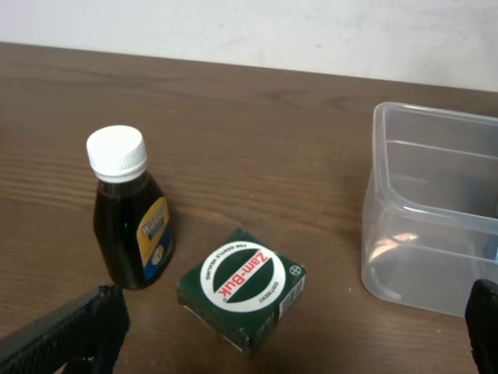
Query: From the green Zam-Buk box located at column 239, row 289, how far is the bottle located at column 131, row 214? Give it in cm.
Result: 8.1
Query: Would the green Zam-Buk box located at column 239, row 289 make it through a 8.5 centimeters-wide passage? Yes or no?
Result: Yes
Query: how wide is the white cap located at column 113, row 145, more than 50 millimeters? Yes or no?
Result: No
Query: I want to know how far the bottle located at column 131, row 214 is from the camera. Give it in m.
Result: 0.215
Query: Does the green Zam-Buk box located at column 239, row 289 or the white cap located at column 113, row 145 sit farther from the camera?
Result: green Zam-Buk box
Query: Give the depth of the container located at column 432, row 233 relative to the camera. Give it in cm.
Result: 20.2
